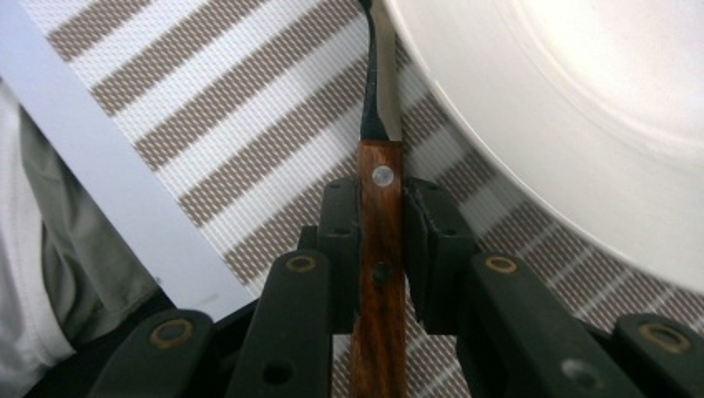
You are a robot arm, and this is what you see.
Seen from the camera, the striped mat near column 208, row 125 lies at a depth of 4 inches.
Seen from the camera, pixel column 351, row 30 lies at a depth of 5 inches.
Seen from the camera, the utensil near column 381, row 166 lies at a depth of 4 inches.
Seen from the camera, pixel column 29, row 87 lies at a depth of 4 inches.
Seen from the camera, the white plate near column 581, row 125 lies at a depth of 3 inches.
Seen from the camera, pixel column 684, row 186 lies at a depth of 3 inches.
